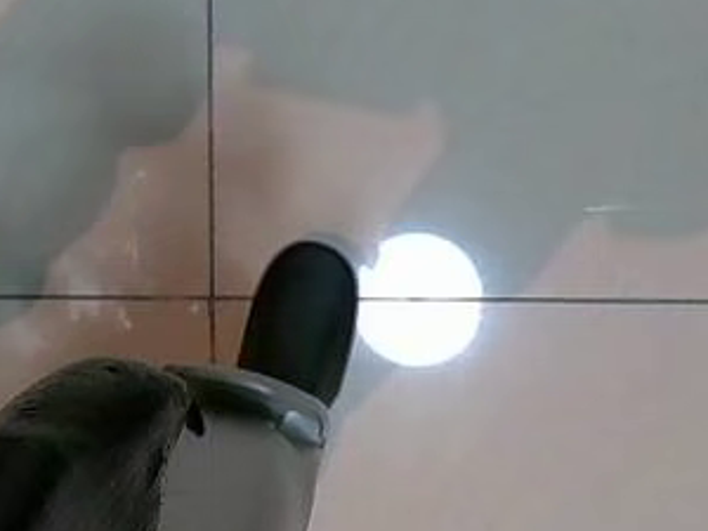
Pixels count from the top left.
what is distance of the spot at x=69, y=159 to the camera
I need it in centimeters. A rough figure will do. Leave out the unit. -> 62
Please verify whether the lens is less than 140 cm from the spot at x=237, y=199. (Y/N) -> Y
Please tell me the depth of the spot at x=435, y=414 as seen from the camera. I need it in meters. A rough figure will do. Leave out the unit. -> 0.64
